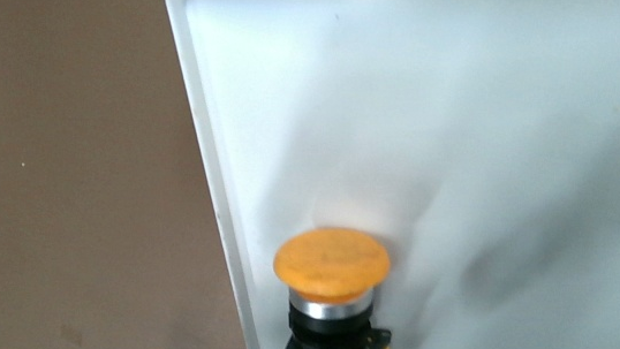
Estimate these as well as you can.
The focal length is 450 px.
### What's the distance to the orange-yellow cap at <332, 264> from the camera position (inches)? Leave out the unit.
6.0

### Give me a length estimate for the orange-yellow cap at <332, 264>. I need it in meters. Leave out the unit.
0.040

